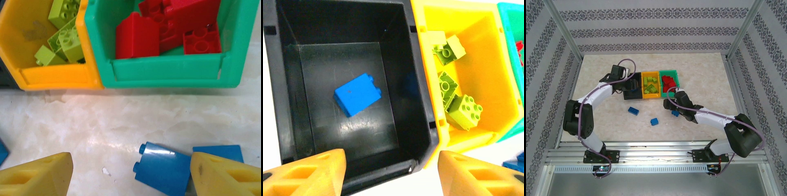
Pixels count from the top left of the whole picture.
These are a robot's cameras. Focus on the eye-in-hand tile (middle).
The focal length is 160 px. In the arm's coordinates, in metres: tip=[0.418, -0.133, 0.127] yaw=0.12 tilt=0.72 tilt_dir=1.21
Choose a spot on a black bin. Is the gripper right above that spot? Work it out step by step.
Black bin: at (279, 81)
Going straight down, the gripper lands at: (358, 142)
Gap right in the image ~ -0.069 m
Gap up in the image ~ 0.048 m
Image right, in the arm's axes = (cos(yaw), sin(yaw)) = (cos(0.12), sin(0.12)) = (0.993, 0.120)
Image up, in the arm's axes = (-sin(yaw), cos(yaw)) = (-0.120, 0.993)
Move = gap right * image right + gap up * image up = -0.069 * (0.993, 0.120) + 0.048 * (-0.120, 0.993) = (-0.074, 0.039) m
Goal = tip + move = (0.418, -0.133) + (-0.074, 0.039) = (0.344, -0.094) m
Length of the move = sqrt((-0.074)**2 + 0.039**2) = 0.084 m
Lined up (within 0.02 m)? 0.084 >= 0.02, so no
